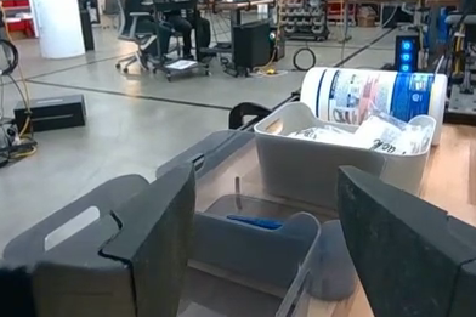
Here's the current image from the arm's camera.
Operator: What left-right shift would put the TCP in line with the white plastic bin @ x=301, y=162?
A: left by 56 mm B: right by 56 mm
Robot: B
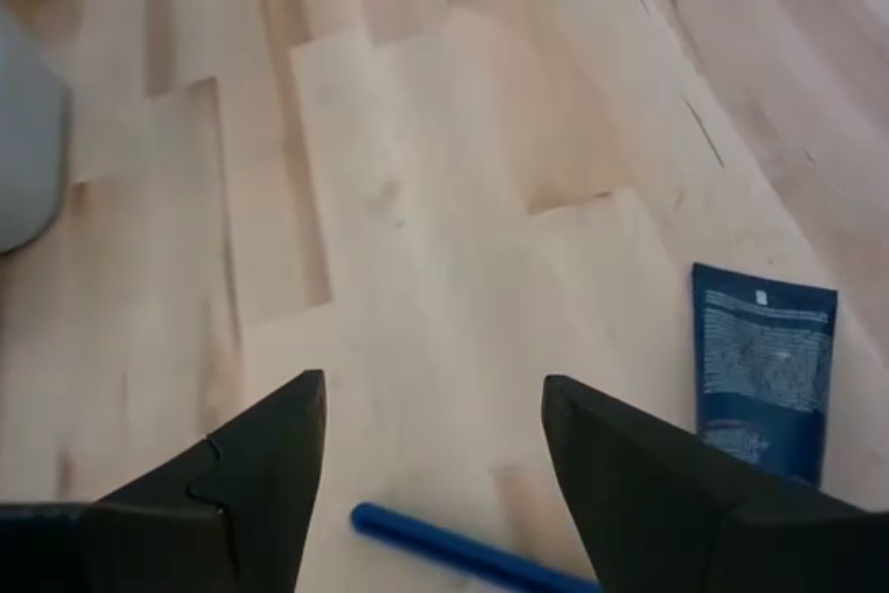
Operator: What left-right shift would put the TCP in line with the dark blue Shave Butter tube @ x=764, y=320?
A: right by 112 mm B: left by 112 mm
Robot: A
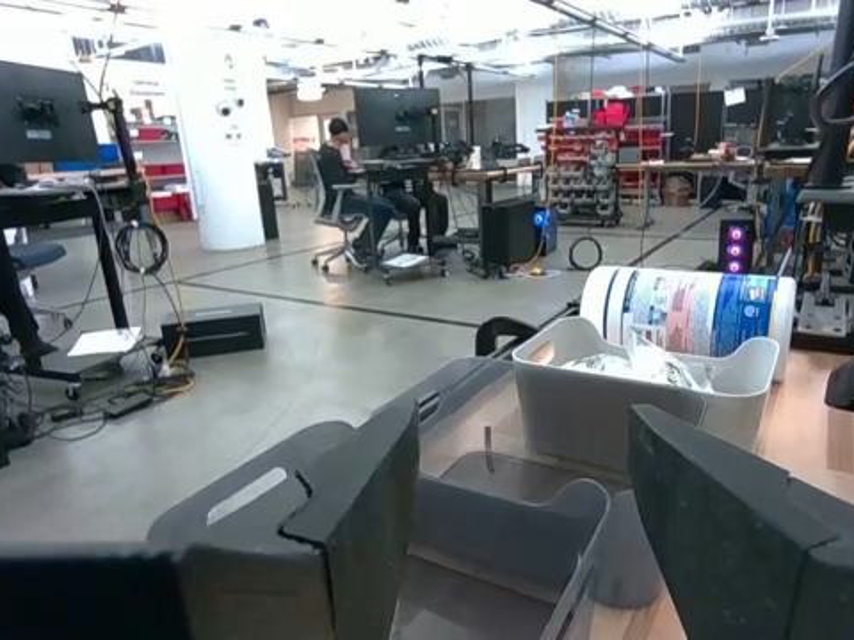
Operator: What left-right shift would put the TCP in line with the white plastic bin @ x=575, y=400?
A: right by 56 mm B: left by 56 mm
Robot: A
